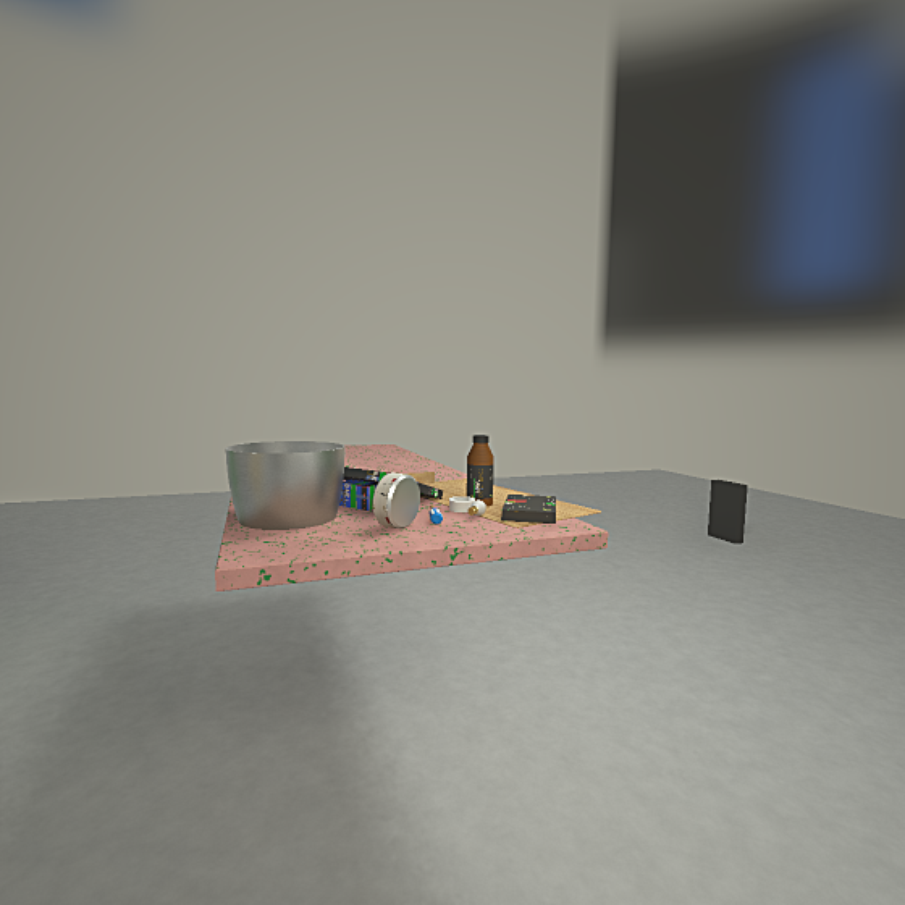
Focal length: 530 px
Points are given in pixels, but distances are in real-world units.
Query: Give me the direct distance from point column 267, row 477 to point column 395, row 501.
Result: 8 in.
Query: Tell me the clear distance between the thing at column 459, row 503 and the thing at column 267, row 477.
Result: 7 in.
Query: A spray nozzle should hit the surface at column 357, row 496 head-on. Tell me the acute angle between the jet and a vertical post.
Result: 90°.
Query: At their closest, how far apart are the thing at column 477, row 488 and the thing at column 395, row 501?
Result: 6 in.
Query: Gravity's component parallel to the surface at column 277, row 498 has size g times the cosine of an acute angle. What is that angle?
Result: 8°.
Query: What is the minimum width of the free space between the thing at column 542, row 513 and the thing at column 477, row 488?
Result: 1 in.
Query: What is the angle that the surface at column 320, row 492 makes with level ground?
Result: 82°.
